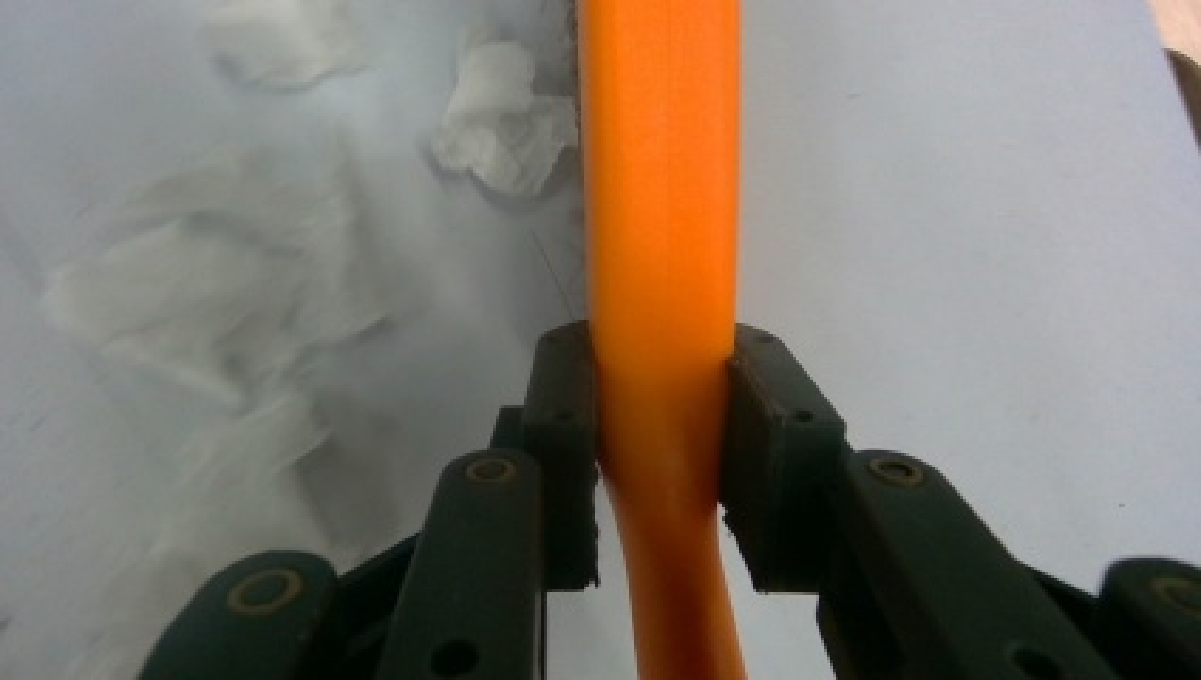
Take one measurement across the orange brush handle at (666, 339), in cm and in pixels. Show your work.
Actual size ≈ 2.0 cm
Opposite edges: (595, 340), (731, 339)
Apparent size = sqrt((731 - 595)^2 + (340 - 339)^2) = 136 px
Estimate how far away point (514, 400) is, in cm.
15.6
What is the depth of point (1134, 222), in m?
0.189
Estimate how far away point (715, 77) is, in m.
0.083
